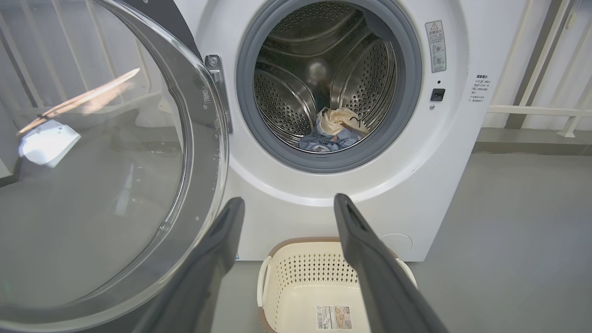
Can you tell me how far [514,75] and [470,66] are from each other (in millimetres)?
1242

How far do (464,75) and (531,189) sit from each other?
892 millimetres

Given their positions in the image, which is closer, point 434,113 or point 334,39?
point 434,113

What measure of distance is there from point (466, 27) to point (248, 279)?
679 millimetres

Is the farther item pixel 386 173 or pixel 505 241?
pixel 505 241

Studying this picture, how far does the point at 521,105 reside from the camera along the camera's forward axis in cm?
121.6

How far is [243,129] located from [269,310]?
1.163 ft

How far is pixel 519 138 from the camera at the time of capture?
1.204 m

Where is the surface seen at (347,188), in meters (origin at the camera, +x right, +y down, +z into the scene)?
(0.117, 0.061, 0.496)

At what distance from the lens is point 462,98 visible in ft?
1.222

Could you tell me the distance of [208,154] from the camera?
297mm

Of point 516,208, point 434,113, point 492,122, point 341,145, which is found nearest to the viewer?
point 434,113

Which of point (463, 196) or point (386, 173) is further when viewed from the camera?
point (463, 196)

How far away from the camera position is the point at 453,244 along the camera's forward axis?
0.650m

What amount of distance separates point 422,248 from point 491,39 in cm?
46.9

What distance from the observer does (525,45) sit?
41.99 inches

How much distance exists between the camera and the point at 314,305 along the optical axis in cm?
51.8

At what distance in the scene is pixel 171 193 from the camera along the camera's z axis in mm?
311

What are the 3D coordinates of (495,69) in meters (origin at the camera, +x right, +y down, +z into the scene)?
(0.322, -0.146, 0.346)

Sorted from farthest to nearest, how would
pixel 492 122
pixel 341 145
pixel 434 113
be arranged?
pixel 492 122 > pixel 341 145 > pixel 434 113

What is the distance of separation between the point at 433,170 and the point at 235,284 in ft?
1.749

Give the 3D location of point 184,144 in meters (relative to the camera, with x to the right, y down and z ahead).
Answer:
(-0.148, -0.022, 0.307)

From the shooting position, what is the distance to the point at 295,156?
0.465m
